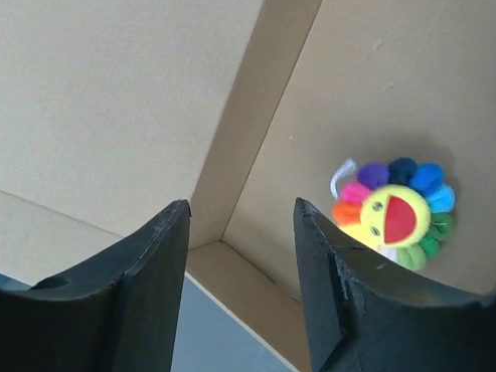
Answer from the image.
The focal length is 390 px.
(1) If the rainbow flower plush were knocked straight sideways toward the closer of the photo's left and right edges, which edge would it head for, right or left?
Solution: right
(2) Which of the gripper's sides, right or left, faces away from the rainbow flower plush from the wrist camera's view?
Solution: left
